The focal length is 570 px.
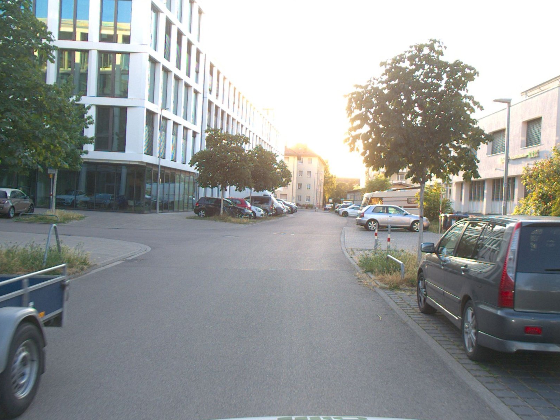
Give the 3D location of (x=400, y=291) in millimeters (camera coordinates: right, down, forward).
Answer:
(2220, 1428, 10381)

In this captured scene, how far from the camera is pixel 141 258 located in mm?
15570

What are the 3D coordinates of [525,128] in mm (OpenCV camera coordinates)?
(16626, -5225, 37812)

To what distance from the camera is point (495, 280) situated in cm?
529

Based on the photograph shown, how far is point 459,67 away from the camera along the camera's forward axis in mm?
11644

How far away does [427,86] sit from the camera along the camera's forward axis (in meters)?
11.6

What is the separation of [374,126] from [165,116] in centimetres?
3256

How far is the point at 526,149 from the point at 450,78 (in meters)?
28.4

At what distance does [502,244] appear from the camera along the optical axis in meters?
5.12

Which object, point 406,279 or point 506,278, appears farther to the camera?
point 406,279

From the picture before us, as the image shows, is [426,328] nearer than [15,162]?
Yes

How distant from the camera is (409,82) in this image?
12.3 m

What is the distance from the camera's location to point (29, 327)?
4274 millimetres

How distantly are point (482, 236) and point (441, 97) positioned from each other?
293 inches

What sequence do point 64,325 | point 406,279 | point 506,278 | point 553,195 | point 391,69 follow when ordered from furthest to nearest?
point 553,195, point 391,69, point 406,279, point 506,278, point 64,325

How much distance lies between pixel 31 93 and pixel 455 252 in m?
8.69

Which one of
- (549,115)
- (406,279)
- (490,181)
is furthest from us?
(490,181)

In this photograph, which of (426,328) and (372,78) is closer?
(426,328)

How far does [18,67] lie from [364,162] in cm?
720

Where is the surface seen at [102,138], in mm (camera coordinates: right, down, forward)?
(-11832, -4516, 37819)

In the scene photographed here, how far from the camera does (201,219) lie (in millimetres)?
36982

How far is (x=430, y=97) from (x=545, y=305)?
7209mm

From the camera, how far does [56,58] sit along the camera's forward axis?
1216 cm
